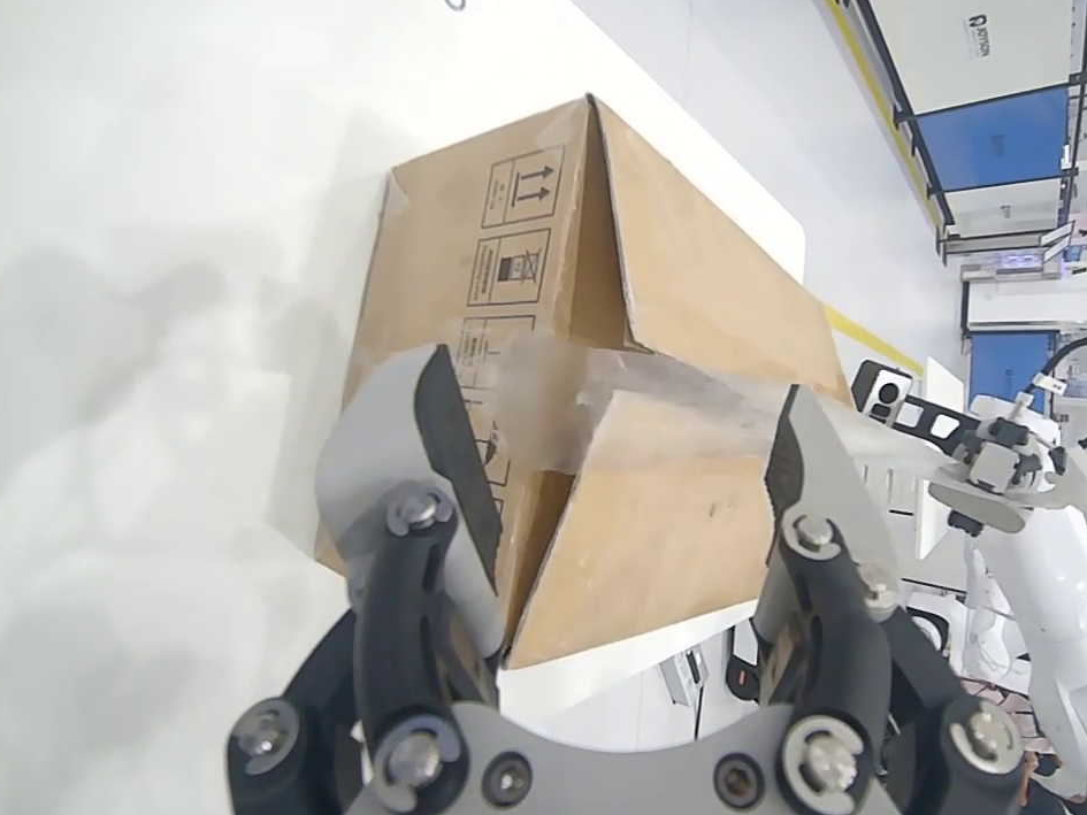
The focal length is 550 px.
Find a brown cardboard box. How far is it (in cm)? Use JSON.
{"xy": [557, 222], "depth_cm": 22.8}
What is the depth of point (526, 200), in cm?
24.3
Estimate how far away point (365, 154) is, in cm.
31.5
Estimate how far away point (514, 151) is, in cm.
25.4
